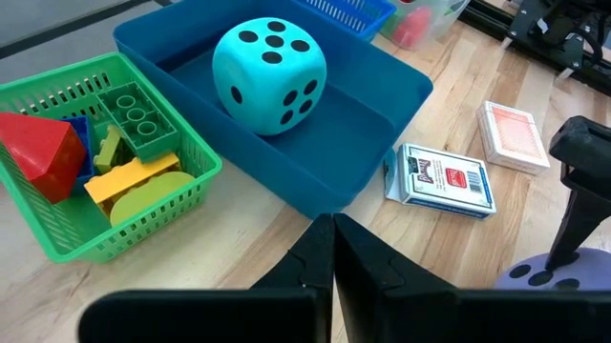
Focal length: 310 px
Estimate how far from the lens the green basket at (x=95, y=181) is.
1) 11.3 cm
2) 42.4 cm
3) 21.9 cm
3
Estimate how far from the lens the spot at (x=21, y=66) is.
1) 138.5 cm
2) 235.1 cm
1
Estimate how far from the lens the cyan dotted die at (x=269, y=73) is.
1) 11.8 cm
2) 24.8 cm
2
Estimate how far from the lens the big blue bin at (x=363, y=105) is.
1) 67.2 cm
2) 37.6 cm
2
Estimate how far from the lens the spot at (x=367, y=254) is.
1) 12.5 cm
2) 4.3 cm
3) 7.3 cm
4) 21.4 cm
3
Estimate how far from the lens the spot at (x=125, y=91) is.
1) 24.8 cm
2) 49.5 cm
1
